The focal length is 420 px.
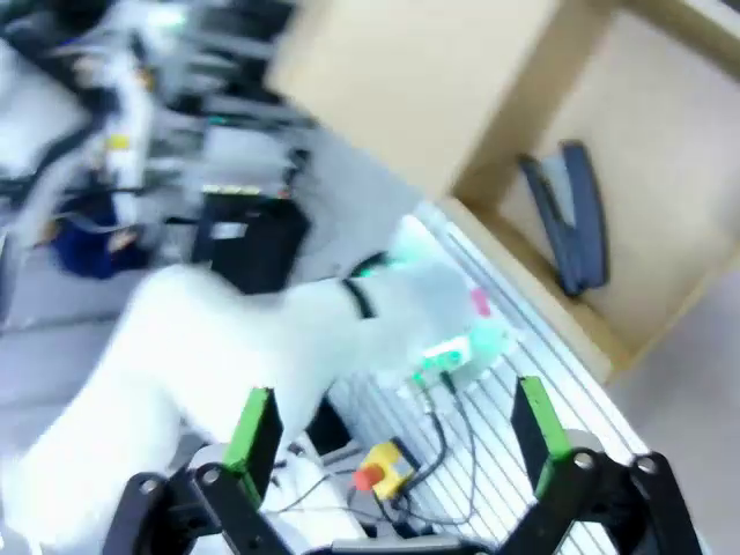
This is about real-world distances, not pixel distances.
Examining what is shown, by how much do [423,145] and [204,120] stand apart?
1843 millimetres

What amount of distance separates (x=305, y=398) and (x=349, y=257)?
1560 millimetres

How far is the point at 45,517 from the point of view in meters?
0.261

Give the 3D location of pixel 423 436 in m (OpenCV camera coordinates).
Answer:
(0.087, 0.240, 0.647)

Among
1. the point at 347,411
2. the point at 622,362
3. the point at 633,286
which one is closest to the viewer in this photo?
the point at 622,362

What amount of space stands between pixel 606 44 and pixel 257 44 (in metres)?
1.666

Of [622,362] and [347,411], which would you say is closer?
[622,362]

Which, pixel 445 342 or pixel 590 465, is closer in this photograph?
pixel 590 465

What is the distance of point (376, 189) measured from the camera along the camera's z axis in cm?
178.5

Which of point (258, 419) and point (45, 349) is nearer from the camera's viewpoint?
point (258, 419)

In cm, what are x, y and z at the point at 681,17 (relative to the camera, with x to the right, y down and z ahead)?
(21.0, -18.1, 18.3)

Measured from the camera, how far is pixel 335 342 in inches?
16.64

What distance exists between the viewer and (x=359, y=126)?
1.099 feet

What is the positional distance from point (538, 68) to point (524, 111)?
0.038 m

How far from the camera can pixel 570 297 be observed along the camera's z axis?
31.4 cm

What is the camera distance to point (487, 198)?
352 millimetres

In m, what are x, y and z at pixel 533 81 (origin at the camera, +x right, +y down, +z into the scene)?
(0.122, -0.152, 0.272)

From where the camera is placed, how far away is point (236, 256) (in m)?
1.865

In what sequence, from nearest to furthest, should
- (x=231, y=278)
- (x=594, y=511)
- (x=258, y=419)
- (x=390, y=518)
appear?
(x=594, y=511)
(x=258, y=419)
(x=390, y=518)
(x=231, y=278)

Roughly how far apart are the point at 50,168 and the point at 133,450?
11.09 inches

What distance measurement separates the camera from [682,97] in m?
0.235

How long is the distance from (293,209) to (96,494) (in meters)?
1.865

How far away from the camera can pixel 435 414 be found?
63.0 cm
